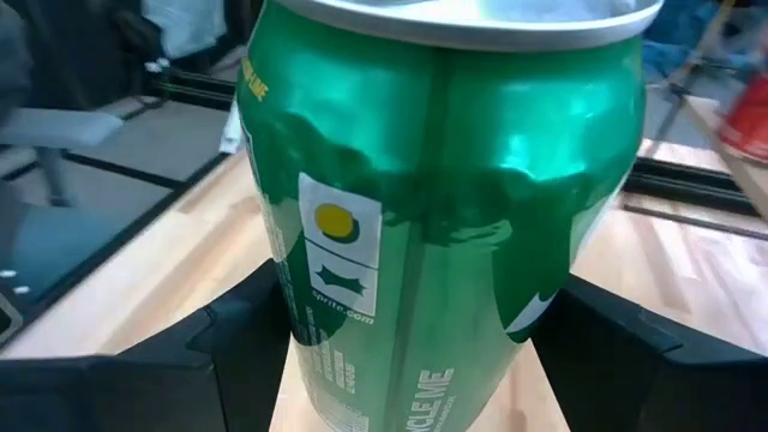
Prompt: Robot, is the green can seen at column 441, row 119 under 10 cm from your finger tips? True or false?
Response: true

